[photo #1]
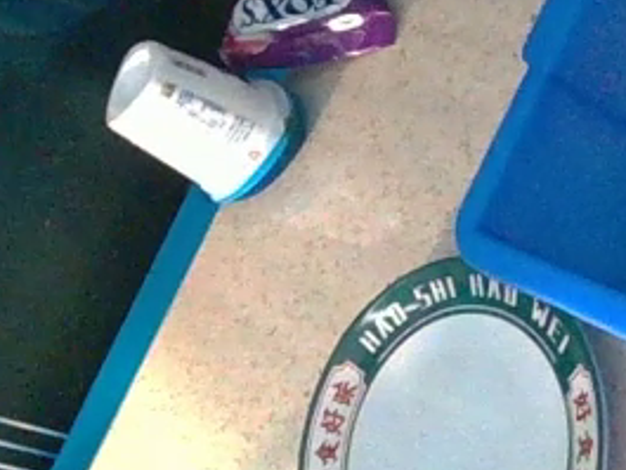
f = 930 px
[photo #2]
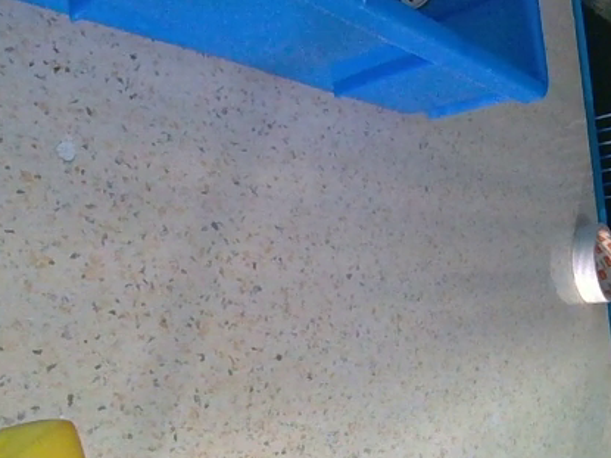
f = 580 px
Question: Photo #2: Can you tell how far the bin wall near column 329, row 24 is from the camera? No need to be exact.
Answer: Approximately 24 cm

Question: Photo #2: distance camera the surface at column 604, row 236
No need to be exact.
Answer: Approximately 63 cm

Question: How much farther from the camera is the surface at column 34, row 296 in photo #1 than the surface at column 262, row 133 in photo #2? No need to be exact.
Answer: 41 cm

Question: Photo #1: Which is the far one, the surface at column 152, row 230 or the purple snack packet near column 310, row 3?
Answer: The surface at column 152, row 230

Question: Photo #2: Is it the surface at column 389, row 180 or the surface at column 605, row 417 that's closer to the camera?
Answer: The surface at column 389, row 180

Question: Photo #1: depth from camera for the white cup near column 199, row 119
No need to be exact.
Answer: Approximately 59 cm

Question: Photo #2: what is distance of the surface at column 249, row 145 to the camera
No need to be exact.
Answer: Approximately 30 cm

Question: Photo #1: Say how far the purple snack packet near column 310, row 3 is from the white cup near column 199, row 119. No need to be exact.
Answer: Approximately 11 cm

